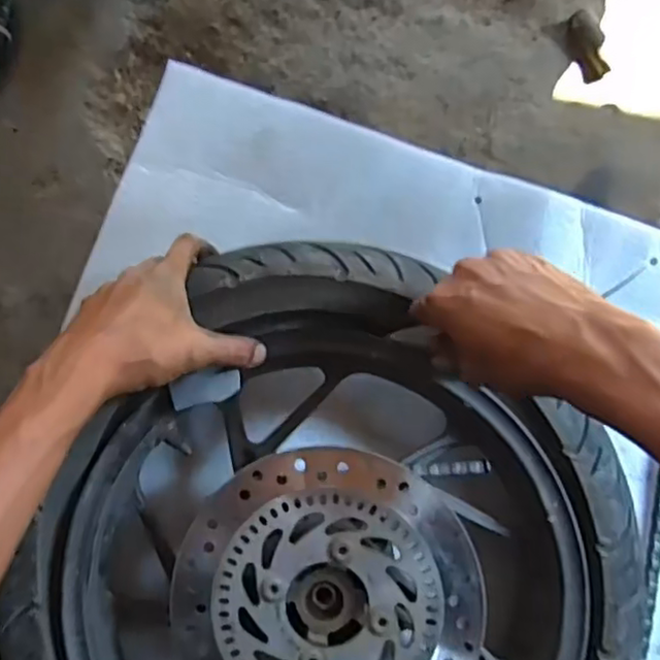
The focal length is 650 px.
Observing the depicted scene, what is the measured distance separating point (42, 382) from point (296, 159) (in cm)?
33.1

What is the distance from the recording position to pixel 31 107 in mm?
572

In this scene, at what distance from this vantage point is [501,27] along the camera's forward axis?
660 millimetres

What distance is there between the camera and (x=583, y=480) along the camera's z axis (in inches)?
20.63

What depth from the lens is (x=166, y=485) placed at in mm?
544

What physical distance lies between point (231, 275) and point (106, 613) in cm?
27.4

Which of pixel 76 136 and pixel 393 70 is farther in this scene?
pixel 393 70

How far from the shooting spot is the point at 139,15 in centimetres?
59.8

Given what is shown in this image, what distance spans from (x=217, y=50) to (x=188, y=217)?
0.181 m

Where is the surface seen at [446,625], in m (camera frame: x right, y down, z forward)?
(0.076, 0.205, 0.483)

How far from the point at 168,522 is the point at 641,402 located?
1.194 ft

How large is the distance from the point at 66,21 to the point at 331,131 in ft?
0.895

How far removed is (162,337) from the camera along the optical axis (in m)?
0.417

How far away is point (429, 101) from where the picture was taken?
635mm

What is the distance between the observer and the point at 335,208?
0.606 meters

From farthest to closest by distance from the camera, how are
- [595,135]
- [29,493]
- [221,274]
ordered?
[595,135] → [221,274] → [29,493]

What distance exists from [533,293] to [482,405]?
14.0cm

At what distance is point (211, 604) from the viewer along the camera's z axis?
0.457m

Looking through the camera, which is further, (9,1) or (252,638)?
(9,1)

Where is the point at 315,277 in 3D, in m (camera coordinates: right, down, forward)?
(-0.014, -0.039, 0.475)

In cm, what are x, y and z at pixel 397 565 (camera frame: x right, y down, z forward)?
(4.3, 16.5, 47.9)

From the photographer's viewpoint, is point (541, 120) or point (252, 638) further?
point (541, 120)

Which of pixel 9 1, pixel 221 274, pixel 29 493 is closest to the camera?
pixel 29 493
